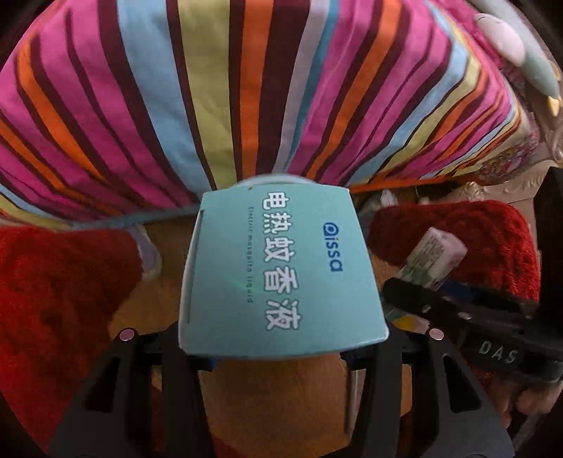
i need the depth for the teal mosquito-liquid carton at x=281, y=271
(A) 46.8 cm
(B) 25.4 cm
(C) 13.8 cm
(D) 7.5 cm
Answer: (D)
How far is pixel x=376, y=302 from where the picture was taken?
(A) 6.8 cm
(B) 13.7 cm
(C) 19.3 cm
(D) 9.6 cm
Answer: (A)
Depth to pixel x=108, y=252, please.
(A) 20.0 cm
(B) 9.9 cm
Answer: (A)
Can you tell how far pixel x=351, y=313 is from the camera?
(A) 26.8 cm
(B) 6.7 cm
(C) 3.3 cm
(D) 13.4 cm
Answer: (B)
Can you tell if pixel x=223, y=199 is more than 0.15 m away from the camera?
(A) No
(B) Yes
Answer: (A)
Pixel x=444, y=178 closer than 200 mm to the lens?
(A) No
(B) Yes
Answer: (A)
